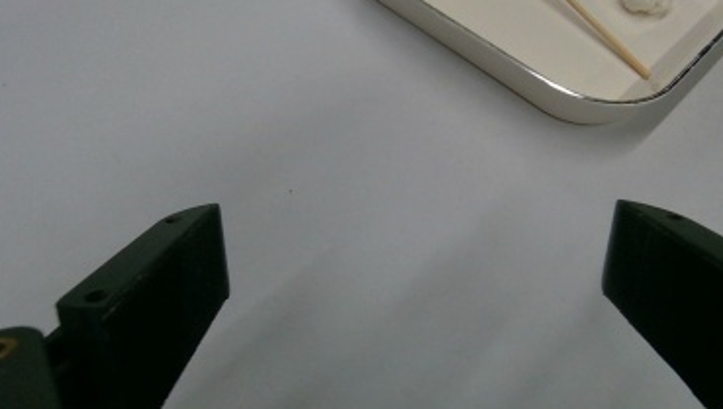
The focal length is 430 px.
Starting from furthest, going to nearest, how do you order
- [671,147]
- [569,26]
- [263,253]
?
1. [569,26]
2. [671,147]
3. [263,253]

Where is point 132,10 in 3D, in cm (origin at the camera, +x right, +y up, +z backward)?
(-10.2, 8.7, -18.9)

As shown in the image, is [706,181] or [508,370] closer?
[508,370]

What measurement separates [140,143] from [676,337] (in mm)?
162

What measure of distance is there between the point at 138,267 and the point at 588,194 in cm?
13.4

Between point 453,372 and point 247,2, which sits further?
point 247,2

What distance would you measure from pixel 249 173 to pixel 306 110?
3.3 centimetres

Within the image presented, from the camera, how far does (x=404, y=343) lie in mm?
118

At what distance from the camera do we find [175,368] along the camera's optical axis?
0.246 ft

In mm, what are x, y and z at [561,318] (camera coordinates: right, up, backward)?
(57, -33, -121)

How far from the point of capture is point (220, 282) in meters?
0.09

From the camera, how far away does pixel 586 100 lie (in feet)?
0.45

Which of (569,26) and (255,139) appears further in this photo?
(569,26)

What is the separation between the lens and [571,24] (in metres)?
0.18

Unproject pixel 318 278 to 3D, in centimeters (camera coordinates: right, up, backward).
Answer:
(-1.3, -2.2, -12.7)

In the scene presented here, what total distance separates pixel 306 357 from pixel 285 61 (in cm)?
11.6

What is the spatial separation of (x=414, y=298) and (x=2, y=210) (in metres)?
0.13

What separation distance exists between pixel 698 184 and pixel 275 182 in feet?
0.48

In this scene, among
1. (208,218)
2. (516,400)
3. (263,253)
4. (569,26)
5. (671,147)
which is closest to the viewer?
(208,218)

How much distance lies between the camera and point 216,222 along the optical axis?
90 mm

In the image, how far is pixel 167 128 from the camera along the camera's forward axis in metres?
0.15

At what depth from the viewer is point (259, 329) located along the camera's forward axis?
12.0cm

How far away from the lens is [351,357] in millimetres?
116
